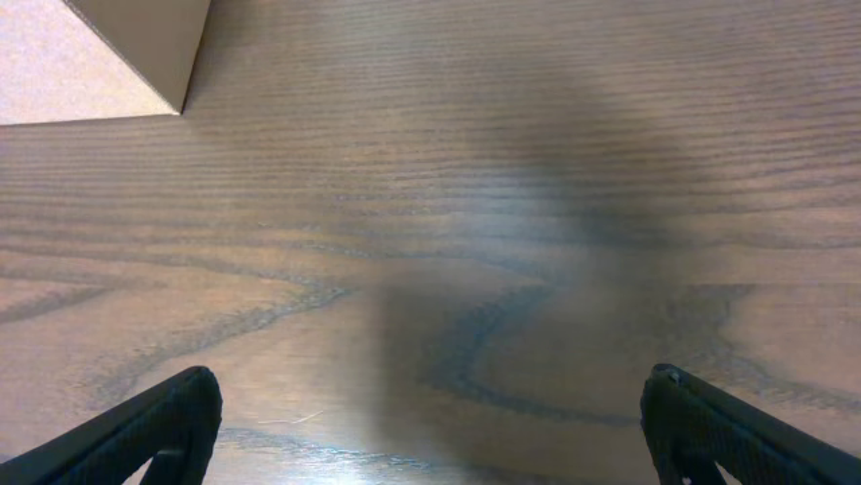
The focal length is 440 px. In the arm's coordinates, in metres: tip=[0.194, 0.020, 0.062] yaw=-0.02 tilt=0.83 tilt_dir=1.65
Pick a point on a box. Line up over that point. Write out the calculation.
Box: at (97, 54)
Spot straight below the gripper: (447, 411)
Offset right in the image: about -0.152 m
Offset up in the image: about 0.147 m
Image right, in the arm's axes = (cos(yaw), sin(yaw)) = (cos(-0.02), sin(-0.02)) = (1.000, -0.020)
Image up, in the arm's axes = (-sin(yaw), cos(yaw)) = (0.020, 1.000)
Move = offset right * image right + offset up * image up = -0.152 * (1.000, -0.020) + 0.147 * (0.020, 1.000) = (-0.149, 0.150) m
Target = tip + move = (0.194, 0.020) + (-0.149, 0.150) = (0.045, 0.170) m
Distance to move = sqrt((-0.149)^2 + 0.150^2) = 0.211 m
Lined up before moving (within 0.02 m)? 0.211 >= 0.02, so no
